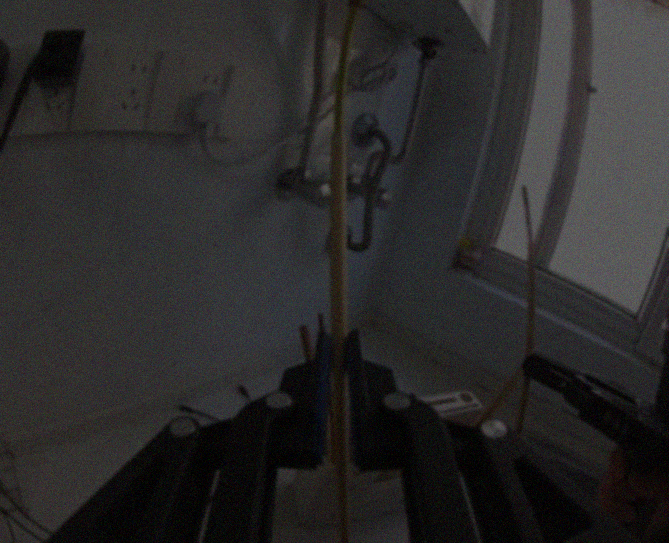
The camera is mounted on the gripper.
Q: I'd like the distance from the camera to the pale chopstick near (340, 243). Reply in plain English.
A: The distance between the lens and the pale chopstick near (340, 243) is 13.5 centimetres.
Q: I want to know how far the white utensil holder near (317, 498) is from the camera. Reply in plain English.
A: The range from the camera to the white utensil holder near (317, 498) is 25.2 centimetres.
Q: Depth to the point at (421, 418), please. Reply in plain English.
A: From the lens, the point at (421, 418) is about 7.0 centimetres away.
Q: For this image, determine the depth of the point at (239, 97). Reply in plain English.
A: The distance between the lens and the point at (239, 97) is 30.5 centimetres.
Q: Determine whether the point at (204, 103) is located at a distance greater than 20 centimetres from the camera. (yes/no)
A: Yes
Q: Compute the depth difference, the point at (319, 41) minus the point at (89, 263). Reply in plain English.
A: How much farther the point at (319, 41) is than the point at (89, 263) from the camera: 3.9 centimetres.
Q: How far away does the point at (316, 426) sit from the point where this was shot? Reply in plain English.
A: Judging by eye, the point at (316, 426) is 7.2 centimetres from the camera.
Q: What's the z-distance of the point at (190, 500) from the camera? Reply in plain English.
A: The image puts the point at (190, 500) at a depth of 5.1 centimetres.
